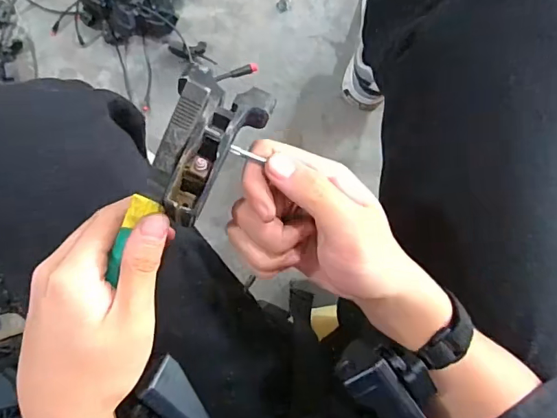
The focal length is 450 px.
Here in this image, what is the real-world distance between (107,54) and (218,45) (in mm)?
199

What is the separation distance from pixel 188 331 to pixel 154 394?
0.408 ft

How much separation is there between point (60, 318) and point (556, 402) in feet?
1.101

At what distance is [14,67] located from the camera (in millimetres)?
773

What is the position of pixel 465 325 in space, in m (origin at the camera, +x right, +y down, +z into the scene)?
(0.120, 0.075, 0.298)

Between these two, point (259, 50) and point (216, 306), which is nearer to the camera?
point (216, 306)

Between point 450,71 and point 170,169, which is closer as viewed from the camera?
point 170,169

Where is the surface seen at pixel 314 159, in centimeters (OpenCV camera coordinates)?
(1.9, -2.7, 24.3)

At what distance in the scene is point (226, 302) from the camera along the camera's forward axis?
15.48 inches

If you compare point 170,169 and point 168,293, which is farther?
point 168,293

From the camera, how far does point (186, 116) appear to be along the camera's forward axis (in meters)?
0.214

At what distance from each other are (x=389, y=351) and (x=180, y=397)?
13.5 centimetres

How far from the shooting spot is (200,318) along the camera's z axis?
0.384 metres

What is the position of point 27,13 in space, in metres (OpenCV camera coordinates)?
(-0.447, -0.348, 0.769)

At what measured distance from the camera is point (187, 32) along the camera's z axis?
79.3 centimetres

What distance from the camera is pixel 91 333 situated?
21.2 centimetres

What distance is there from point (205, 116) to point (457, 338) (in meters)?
0.212

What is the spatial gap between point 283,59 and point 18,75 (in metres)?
0.480

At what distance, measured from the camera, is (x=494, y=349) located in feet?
1.109

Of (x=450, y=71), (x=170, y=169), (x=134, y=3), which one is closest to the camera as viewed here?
(x=170, y=169)

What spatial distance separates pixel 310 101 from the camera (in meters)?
0.824

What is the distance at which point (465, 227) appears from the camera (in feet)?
1.258

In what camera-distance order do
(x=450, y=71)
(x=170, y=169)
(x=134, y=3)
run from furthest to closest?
1. (x=134, y=3)
2. (x=450, y=71)
3. (x=170, y=169)
